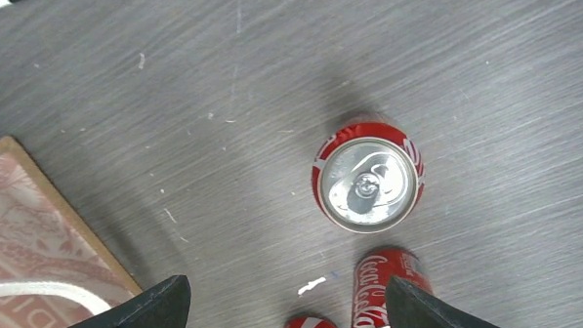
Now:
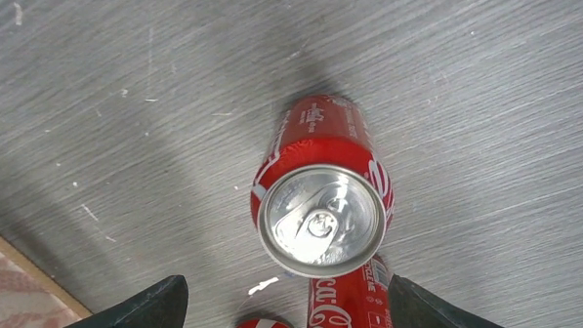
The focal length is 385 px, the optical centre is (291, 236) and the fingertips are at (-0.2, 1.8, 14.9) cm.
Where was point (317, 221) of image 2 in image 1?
[364, 184]
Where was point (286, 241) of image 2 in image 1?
[339, 202]
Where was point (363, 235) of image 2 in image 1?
[400, 198]
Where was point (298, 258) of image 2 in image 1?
[349, 217]
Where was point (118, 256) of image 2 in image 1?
[189, 255]
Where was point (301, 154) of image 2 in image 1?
[352, 133]
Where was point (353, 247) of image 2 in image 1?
[392, 208]
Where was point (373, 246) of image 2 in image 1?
[408, 208]
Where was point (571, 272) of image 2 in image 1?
out of view
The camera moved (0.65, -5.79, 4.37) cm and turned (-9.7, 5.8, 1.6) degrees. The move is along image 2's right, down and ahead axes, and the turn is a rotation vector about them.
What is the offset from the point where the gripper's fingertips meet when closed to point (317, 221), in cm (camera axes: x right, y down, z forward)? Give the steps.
In image 1: (364, 184)
Lens distortion: small
Corrected for the turn = (364, 184) rotated by (9.7, -5.8, -1.6) degrees = (324, 115)
Disparity in y = 115 − 221 = -106 px
Pixels from centre = 115 − 236 = -121 px
Depth = (focal length × move down − pixels from centre × move ahead) / disparity = (385 × (-5.79) − (-121) × 4.37) / (-106) = (-2229.15 − (-528.77)) / (-106) = -1700.38 / (-106) = 16.0 cm
Right of the camera = (x − centre x) × depth / focal length = (317 − 291) × 16.0 / 385 = 1.1 cm
Down from the camera = (y − centre y) × depth / focal length = (221 − 236) × 16.0 / 385 = -0.6 cm
From the fingertips = (right, down, depth) − fingertips = (1.1, -0.6, 16.0) − (-0.2, 1.8, 14.9) = (1.3, -2.4, 1.1) cm
Is that point where the fingertips would close? no
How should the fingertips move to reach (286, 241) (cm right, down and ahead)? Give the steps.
In image 1: (339, 202)
Lens distortion: small
Corrected for the turn = (339, 202) rotated by (9.7, -5.8, -1.6) degrees = (299, 134)
Disparity in y = 134 − 241 = -107 px
Pixels from centre = 134 − 236 = -102 px
Depth = (focal length × move down − pixels from centre × move ahead) / disparity = (385 × (-5.79) − (-102) × 4.37) / (-107) = (-2229.15 − (-445.74)) / (-107) = -1783.41 / (-107) = 16.7 cm
Right of the camera = (x − centre x) × depth / focal length = (286 − 291) × 16.7 / 385 = -0.2 cm
Down from the camera = (y − centre y) × depth / focal length = (241 − 236) × 16.7 / 385 = 0.2 cm
From the fingertips = (right, down, depth) − fingertips = (-0.2, 0.2, 16.7) − (-0.2, 1.8, 14.9) = (0.0, -1.6, 1.8) cm
Is that point where the fingertips would close? no
